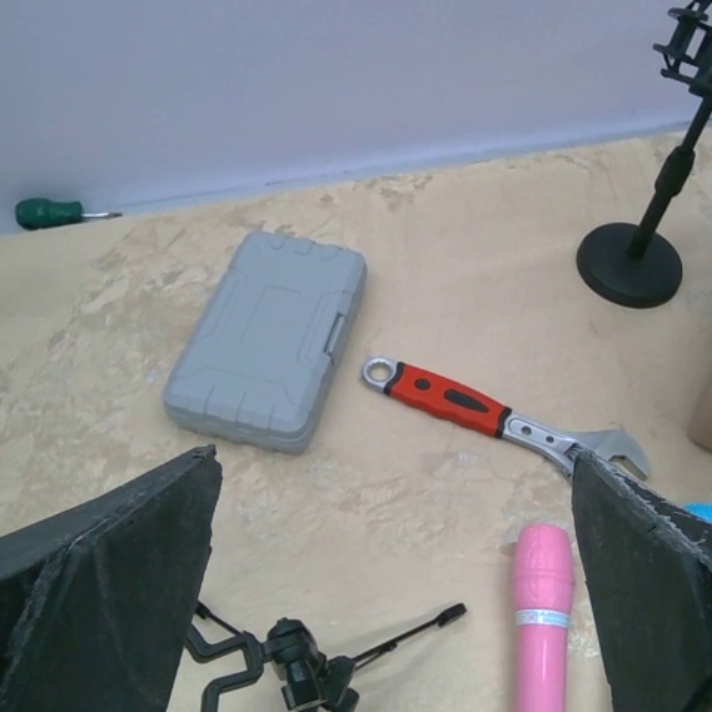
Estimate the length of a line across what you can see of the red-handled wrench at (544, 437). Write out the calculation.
True size ~ 24.6 cm
Edges: (367, 382), (647, 470)
Apparent size = sqrt((647 - 367)**2 + (470 - 382)**2) = 294 px
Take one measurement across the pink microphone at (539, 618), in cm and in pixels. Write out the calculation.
True size ~ 3.5 cm
Edges: (516, 618), (568, 618)
Apparent size = 568 - 516 = 52 px
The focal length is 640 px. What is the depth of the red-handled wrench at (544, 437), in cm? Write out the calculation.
Distance = focal length * true size / apparent size = 640 * 24.6 / 294 = 53.6 cm
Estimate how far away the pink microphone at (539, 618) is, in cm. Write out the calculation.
Distance = focal length * true size / apparent size = 640 * 3.5 / 52 = 43.1 cm
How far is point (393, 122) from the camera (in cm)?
70.3
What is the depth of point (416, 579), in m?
0.47
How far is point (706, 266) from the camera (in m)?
0.68
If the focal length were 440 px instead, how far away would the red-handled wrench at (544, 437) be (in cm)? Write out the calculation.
Distance = focal length * true size / apparent size = 440 * 24.6 / 294 = 36.8 cm
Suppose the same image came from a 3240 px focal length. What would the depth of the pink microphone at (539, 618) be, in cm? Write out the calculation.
Distance = focal length * true size / apparent size = 3240 * 3.5 / 52 = 218.1 cm
